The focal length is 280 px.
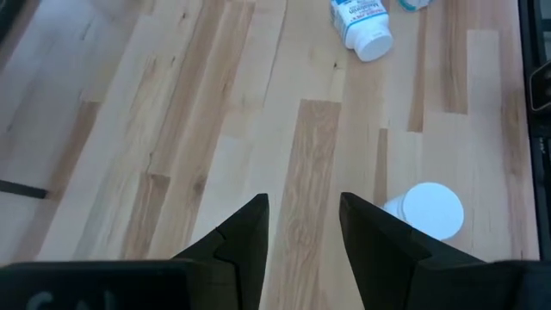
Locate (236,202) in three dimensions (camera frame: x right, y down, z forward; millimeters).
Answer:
(-45, 48, 298)

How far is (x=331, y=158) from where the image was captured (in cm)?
29.8

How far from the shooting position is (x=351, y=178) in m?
0.288

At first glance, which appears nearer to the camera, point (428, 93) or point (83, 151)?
point (428, 93)

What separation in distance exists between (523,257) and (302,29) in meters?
0.334

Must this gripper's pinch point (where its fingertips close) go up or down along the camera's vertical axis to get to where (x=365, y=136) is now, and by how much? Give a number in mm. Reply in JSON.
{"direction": "up", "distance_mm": 42}

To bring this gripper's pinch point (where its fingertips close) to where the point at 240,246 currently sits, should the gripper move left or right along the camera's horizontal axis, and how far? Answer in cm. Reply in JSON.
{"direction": "left", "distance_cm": 1.9}

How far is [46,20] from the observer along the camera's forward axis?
44.0 cm

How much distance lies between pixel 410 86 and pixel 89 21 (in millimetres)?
470

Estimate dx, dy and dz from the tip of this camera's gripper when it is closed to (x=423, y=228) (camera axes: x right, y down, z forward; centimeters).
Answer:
(8.8, 2.9, 7.7)

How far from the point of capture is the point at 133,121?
1.156 feet

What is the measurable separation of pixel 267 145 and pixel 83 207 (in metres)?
0.229

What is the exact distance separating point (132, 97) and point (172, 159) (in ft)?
0.371

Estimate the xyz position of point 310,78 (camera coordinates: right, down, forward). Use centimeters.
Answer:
(3.8, -9.5, 33.3)

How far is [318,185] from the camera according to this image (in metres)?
0.291

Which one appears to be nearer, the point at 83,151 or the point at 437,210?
the point at 437,210

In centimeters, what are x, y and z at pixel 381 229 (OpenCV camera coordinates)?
(2.7, 1.9, 7.3)

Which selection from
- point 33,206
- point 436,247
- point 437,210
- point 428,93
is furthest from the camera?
point 33,206

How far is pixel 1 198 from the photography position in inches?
13.59

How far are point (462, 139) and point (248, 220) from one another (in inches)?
11.21

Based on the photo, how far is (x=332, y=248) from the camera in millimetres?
269

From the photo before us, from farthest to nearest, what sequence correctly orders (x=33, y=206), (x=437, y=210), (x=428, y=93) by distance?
(x=33, y=206)
(x=428, y=93)
(x=437, y=210)

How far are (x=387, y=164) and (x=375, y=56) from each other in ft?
0.420

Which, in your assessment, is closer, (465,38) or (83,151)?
(465,38)

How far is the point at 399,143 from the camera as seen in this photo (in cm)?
29.2

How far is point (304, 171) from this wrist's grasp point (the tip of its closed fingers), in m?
0.189

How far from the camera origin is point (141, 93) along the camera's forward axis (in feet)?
1.197
